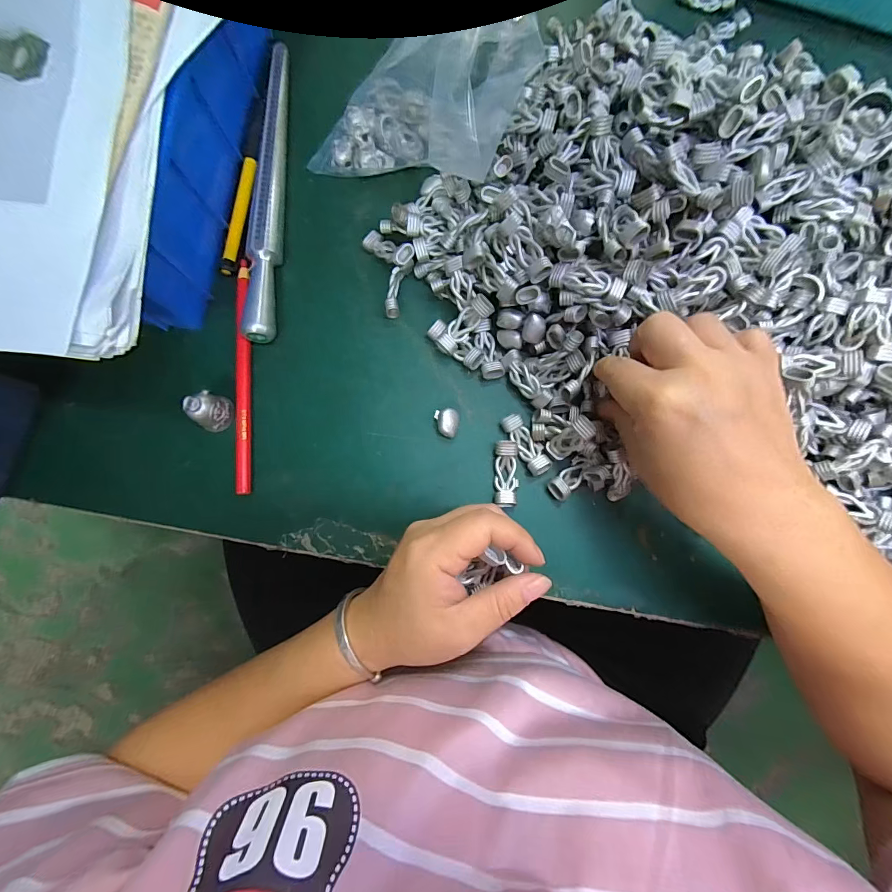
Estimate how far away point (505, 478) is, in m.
0.27
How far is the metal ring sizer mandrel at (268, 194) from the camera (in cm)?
29.1
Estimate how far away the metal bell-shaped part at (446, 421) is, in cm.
28.1
